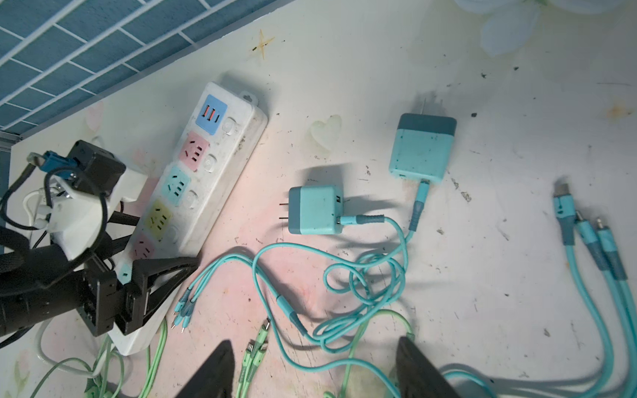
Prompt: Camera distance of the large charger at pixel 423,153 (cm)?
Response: about 19.4 cm

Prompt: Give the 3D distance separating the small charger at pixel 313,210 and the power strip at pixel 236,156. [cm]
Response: about 10.6 cm

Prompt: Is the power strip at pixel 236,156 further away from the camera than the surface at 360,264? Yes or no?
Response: yes

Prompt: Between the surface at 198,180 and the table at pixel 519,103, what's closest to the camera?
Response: the table at pixel 519,103

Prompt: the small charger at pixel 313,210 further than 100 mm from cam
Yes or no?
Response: yes

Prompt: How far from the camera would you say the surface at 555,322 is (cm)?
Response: about 17.5 cm

